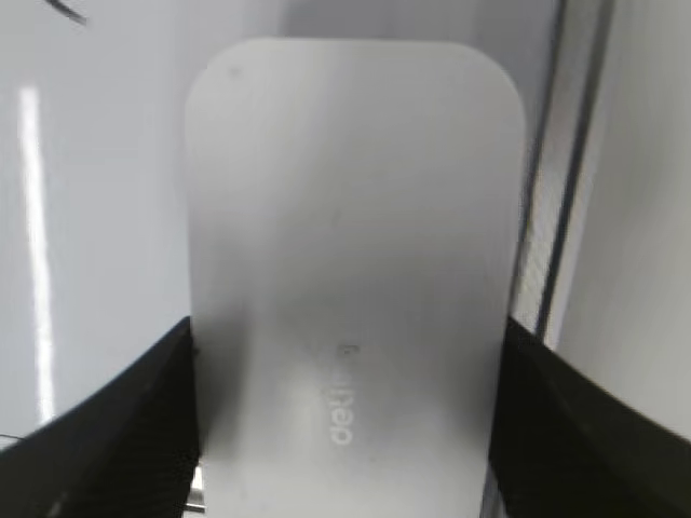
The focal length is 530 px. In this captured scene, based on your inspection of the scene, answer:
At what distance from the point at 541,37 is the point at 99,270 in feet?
0.541

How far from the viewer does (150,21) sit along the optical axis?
0.537 ft

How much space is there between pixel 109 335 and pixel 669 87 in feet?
0.677

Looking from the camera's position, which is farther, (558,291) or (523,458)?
(558,291)

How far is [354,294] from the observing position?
0.317 ft

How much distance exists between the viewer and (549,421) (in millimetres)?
80

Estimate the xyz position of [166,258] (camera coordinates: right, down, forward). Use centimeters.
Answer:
(-6.4, 0.7, 18.7)

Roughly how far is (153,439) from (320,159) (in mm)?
53

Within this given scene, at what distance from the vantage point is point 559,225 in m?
0.174

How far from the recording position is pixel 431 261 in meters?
0.096

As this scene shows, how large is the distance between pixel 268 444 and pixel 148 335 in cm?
10.8

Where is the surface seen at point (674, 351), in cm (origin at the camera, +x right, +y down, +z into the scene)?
(11.5, 4.0, 18.9)

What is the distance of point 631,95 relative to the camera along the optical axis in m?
0.165

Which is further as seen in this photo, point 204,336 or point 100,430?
point 204,336

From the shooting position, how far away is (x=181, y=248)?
0.185 meters

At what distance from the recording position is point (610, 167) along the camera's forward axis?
0.564 ft

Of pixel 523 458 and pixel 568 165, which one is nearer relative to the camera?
pixel 523 458

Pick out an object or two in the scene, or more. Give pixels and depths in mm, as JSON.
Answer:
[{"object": "eraser", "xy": [351, 216], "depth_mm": 94}]
